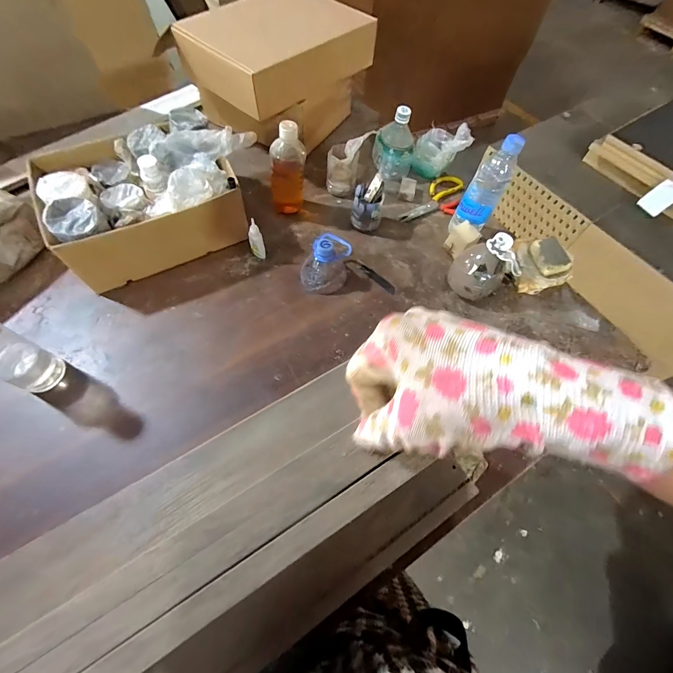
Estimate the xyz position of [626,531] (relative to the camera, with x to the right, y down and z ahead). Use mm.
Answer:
(954, 643, 1086)

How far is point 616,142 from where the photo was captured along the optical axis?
1.145m

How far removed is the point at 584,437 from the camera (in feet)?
0.415

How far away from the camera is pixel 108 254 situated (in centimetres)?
55.2

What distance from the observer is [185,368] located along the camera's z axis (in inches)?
21.65

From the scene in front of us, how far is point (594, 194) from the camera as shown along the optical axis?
1230mm

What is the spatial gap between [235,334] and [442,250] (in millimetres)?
457

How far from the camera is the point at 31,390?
0.510m

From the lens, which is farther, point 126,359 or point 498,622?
point 498,622

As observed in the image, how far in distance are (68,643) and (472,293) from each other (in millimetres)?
632

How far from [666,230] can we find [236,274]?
1464 mm

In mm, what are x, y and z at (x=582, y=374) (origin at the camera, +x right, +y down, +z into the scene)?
(99, 15, 132)

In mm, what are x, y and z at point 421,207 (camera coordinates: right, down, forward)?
(190, -289, 737)

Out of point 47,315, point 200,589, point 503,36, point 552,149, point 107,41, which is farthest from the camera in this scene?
point 503,36

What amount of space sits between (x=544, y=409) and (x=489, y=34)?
7.714 ft

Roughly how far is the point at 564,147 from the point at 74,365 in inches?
65.97

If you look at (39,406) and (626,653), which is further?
(626,653)

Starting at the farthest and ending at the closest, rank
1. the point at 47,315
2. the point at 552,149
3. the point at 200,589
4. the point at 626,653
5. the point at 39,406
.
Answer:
1. the point at 552,149
2. the point at 626,653
3. the point at 47,315
4. the point at 39,406
5. the point at 200,589

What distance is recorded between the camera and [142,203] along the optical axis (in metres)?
0.620

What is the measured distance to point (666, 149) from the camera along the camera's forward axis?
3.805 feet

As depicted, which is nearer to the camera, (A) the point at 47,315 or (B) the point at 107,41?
(A) the point at 47,315

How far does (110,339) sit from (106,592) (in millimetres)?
503

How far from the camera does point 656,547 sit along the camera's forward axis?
1016mm
